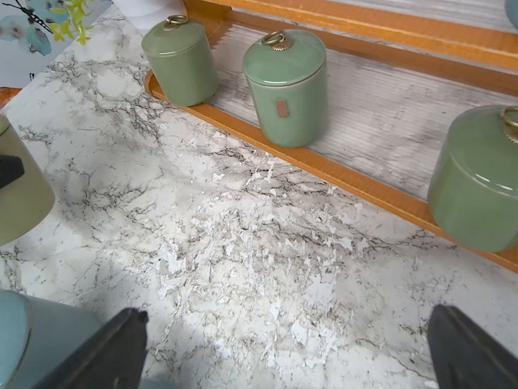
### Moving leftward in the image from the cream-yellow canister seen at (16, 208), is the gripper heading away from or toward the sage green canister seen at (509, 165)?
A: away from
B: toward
A

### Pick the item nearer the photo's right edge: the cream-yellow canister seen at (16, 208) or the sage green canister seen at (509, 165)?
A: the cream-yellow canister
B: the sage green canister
B

